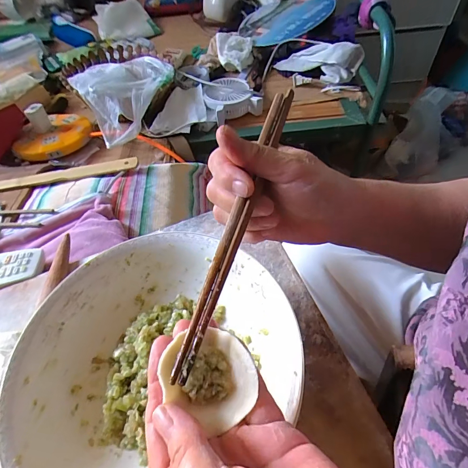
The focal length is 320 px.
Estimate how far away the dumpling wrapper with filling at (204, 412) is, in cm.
18.0
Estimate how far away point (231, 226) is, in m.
0.218
